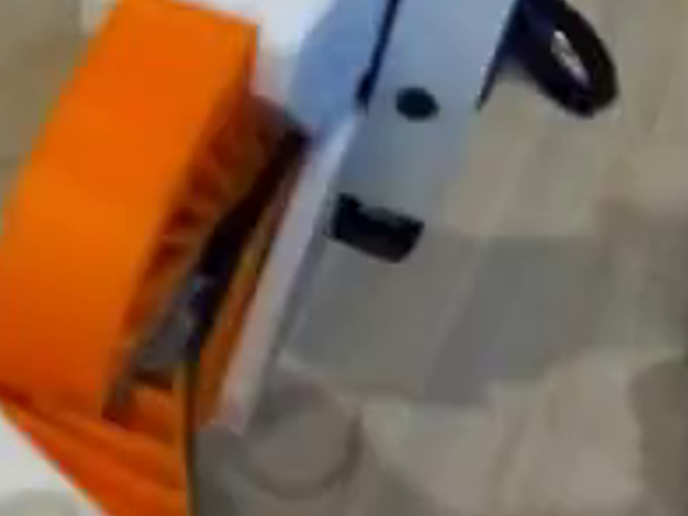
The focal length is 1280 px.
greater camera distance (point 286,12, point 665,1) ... point 665,1
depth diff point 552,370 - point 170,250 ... 314 millimetres
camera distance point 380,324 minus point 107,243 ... 303 millimetres
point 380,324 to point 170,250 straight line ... 294 millimetres
